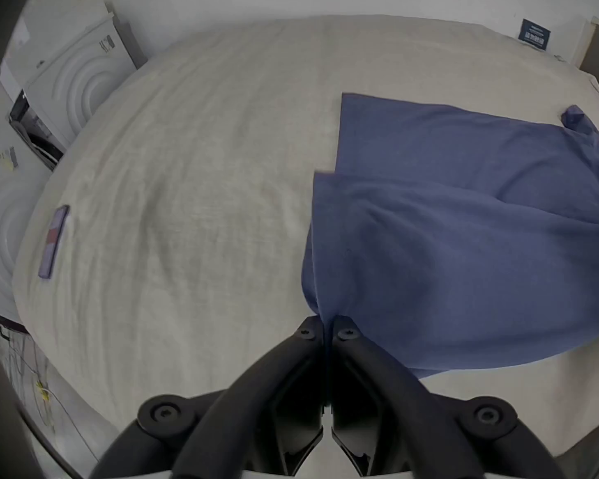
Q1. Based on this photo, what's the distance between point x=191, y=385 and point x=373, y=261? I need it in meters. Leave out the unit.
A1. 0.209

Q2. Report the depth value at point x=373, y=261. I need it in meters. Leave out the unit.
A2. 0.185

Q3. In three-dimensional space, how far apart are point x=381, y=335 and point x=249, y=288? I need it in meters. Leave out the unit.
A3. 0.122

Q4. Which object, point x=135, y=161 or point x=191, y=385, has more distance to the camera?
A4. point x=135, y=161

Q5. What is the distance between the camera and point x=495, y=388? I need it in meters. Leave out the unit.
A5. 0.133

